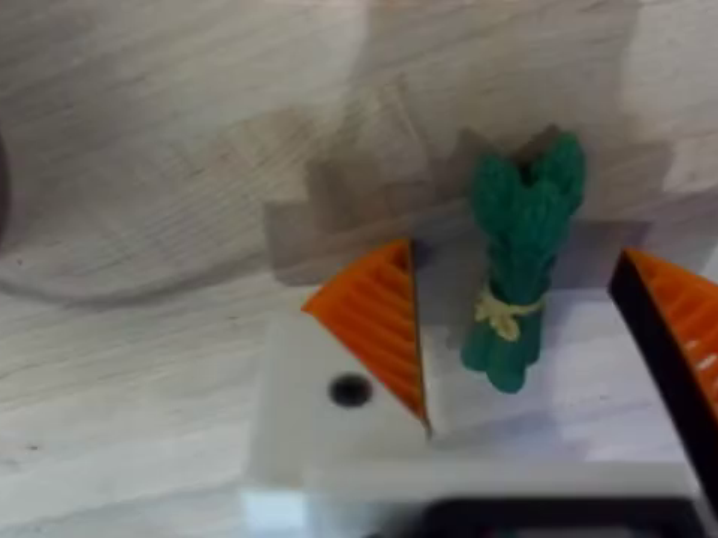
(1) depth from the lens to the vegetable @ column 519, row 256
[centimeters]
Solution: 18.8 cm, roughly.
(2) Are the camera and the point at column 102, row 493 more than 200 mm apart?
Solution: yes
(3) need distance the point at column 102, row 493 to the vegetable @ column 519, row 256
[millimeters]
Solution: Close to 229 mm.
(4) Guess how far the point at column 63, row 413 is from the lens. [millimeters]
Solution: I'd estimate 235 mm.
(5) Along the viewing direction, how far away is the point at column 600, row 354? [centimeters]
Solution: That's 22.4 cm.
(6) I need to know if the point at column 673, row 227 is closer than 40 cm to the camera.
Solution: yes
